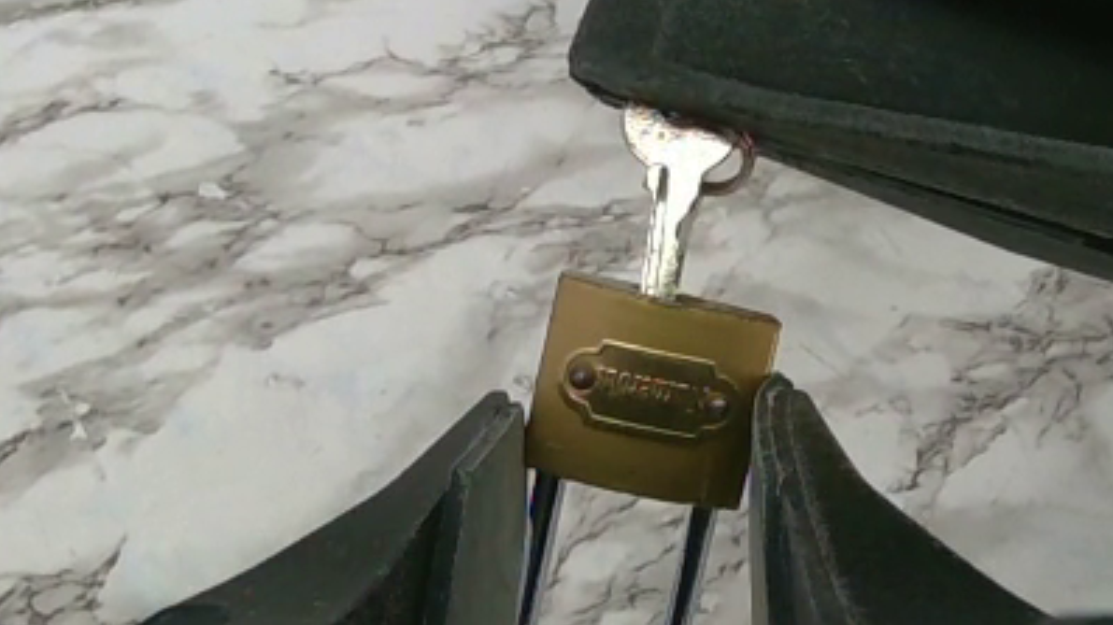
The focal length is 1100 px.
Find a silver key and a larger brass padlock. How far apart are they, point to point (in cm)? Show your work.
Silver key: pixel (677, 152), depth ≈ 14.8 cm
Larger brass padlock: pixel (646, 379), depth ≈ 13.8 cm
Offset in the image plane ≈ 3.0 cm
Depth offset = 14.8 - 13.8 = 1.0 cm
Straight-line distance = √(offset in the image plane² + depth offset²) = √(3.0² + 1.0²) = 3.2 cm
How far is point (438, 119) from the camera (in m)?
0.479
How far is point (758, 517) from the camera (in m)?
0.134
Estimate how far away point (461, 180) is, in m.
0.451
